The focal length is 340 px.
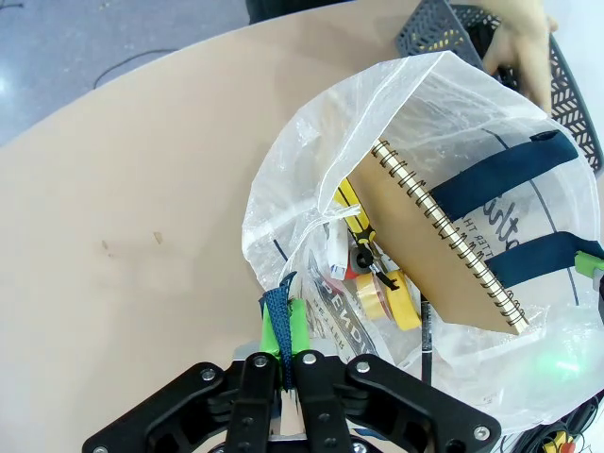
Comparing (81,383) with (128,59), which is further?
(128,59)

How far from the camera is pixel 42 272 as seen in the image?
0.953 feet

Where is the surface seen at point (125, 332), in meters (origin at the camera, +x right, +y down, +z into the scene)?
(-0.181, 0.104, 0.310)

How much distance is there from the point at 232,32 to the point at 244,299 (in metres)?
0.310

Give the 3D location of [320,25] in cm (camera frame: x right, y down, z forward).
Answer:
(2.4, -26.6, 38.6)

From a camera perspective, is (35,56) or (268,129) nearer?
(268,129)

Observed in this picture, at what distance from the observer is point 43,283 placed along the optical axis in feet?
0.951

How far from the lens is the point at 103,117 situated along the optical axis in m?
0.317

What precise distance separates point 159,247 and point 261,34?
27.6 centimetres

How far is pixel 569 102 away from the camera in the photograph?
1.206 ft

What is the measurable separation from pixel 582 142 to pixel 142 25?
154.0 cm

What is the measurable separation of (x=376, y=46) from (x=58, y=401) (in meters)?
0.584

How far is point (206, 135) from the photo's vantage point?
34.4 centimetres

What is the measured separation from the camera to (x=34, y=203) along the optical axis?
0.292m

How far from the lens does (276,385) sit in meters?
0.096

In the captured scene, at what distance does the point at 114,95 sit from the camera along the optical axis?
321mm

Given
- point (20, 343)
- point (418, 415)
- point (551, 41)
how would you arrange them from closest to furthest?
point (418, 415)
point (20, 343)
point (551, 41)

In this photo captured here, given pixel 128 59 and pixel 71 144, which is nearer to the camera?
pixel 71 144

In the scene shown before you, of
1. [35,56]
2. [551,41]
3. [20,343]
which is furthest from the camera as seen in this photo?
[35,56]

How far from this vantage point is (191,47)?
0.346 m

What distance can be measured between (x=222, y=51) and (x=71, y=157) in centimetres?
20.9

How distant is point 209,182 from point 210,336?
158 millimetres

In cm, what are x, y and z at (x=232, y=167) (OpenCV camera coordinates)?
(-7.2, -6.7, 34.8)
